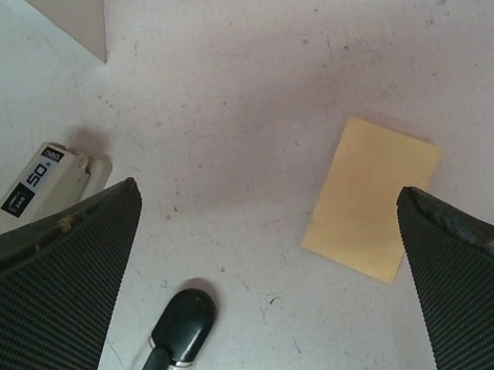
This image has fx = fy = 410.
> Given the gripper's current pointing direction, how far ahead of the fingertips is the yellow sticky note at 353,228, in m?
approximately 0.02 m
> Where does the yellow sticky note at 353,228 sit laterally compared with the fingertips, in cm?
4 cm right
